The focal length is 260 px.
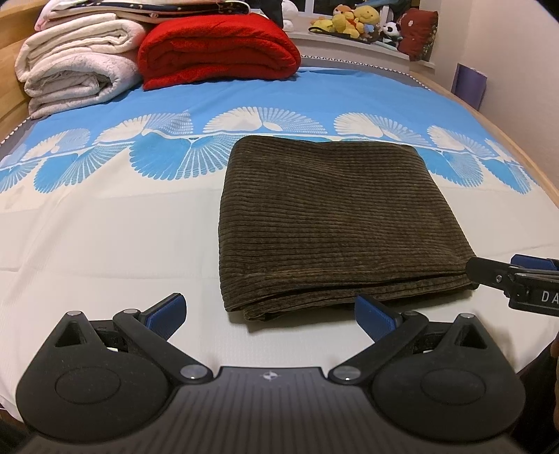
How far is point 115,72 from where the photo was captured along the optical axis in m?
0.629

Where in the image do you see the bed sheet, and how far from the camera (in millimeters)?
[104,238], 314 millimeters

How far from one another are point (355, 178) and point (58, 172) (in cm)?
60.0

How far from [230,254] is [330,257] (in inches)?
3.82

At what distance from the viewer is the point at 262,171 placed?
1.042 feet

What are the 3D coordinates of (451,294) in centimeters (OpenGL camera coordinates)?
(23.7, -7.9, -27.6)

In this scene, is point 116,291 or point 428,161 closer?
point 116,291

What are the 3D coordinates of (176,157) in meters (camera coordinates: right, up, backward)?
(-0.181, 0.147, -0.457)

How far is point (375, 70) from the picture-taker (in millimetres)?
1139

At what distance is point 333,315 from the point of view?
0.259m

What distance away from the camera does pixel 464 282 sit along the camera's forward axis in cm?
24.5

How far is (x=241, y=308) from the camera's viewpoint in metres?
0.234

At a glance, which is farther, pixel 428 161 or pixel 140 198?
pixel 428 161

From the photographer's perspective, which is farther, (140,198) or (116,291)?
(140,198)

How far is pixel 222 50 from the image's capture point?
69.6 centimetres

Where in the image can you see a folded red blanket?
[217, 45]

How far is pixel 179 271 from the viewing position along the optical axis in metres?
0.289

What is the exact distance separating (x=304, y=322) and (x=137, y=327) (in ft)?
0.658

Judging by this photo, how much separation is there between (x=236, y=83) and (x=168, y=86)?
24.4cm

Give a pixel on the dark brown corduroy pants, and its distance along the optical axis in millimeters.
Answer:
(335, 217), 290 millimeters
